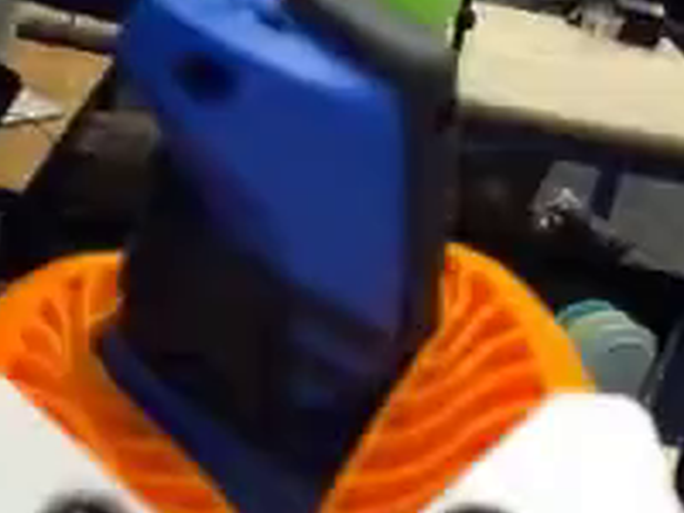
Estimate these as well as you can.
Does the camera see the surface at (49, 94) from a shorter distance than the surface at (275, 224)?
Nope
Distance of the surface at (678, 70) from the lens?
About 2.640 metres.
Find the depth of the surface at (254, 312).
It's roughly 0.166 metres from the lens.
